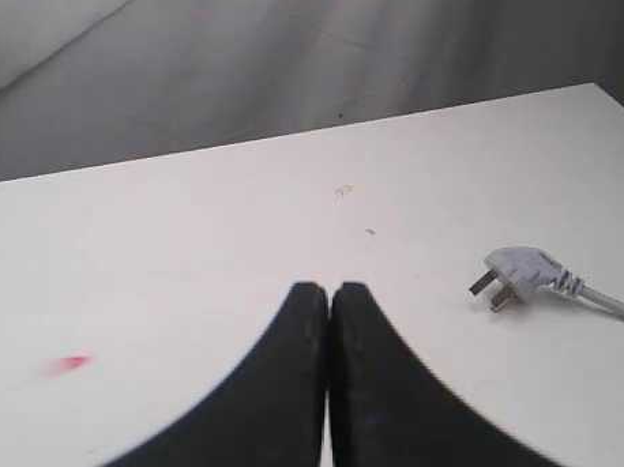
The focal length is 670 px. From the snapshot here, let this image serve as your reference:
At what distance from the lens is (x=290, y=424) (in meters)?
0.073

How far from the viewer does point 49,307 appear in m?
0.502

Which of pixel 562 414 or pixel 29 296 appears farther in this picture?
pixel 29 296

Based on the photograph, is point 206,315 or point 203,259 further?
point 203,259

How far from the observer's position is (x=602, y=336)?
1.310 feet

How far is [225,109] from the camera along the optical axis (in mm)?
947

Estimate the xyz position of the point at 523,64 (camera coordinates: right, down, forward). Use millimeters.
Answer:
(306, -244, 952)

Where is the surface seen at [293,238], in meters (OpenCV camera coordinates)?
(-0.014, 0.004, 0.528)

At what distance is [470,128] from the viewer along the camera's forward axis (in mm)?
640

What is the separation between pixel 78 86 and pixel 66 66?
3.1 cm

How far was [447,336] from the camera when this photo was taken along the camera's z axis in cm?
41.7

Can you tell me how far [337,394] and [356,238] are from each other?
1.368ft

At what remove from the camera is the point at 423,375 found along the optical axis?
0.087 metres

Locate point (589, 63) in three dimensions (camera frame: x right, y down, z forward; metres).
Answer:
(0.401, -0.247, 0.956)

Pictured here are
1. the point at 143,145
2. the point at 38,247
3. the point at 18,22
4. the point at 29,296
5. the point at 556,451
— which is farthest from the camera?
the point at 143,145

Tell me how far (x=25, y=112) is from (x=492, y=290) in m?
0.721

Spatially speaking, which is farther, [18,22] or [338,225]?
[18,22]

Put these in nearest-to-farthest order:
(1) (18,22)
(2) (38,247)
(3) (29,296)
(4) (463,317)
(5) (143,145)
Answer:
(4) (463,317) → (3) (29,296) → (2) (38,247) → (1) (18,22) → (5) (143,145)

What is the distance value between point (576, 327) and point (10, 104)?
78.7 centimetres

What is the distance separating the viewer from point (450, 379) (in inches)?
15.34

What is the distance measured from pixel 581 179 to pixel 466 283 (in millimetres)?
162

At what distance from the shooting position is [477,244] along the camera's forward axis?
1.606ft

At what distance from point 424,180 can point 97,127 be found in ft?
1.800
